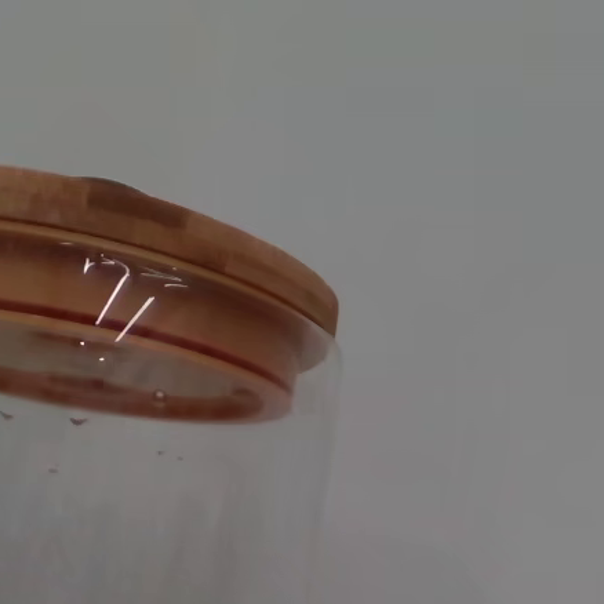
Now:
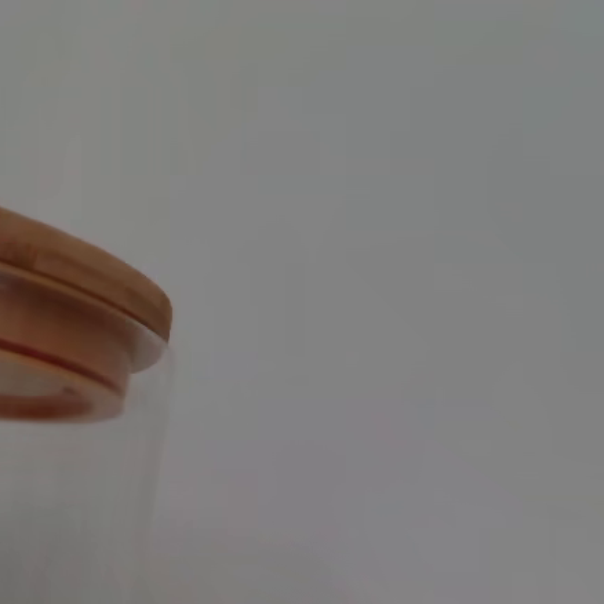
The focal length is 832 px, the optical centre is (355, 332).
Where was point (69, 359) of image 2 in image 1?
[249, 360]
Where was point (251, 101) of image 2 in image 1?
[390, 95]
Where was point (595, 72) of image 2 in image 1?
out of view
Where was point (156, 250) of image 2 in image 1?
[297, 247]
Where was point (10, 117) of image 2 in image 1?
[157, 119]
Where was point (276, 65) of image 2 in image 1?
[415, 57]
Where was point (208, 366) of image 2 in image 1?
[351, 363]
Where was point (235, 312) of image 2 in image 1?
[376, 309]
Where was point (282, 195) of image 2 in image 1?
[422, 189]
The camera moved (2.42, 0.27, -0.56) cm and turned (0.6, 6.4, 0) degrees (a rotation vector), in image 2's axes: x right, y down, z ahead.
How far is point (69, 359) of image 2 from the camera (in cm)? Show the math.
In image 1: (249, 360)
Lens distortion: small
With the camera's turn undone = (249, 360) rotated by (-0.6, -6.4, 0) degrees = (153, 369)
Disparity in x = 153 - 69 = 84 px
Pixels from centre = 153 - 355 = -202 px
Depth = (focal length * move right - pixels from centre * move ahead) / disparity = (832 * 2.42 - (-202) * (-0.56)) / 84 = (2013.44 - 113.12) / 84 = 1900.32 / 84 = 22.6 cm
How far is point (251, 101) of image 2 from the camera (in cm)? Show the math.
In image 1: (390, 95)
Lens distortion: small
With the camera's turn undone = (390, 95) rotated by (-0.6, -6.4, 0) degrees = (297, 104)
Disparity in x = 297 - 251 = 46 px
Pixels from centre = 297 - 355 = -58 px
Depth = (focal length * move right - pixels from centre * move ahead) / disparity = (832 * 2.42 - (-58) * (-0.56)) / 46 = (2013.44 - 32.48) / 46 = 1980.96 / 46 = 43.1 cm
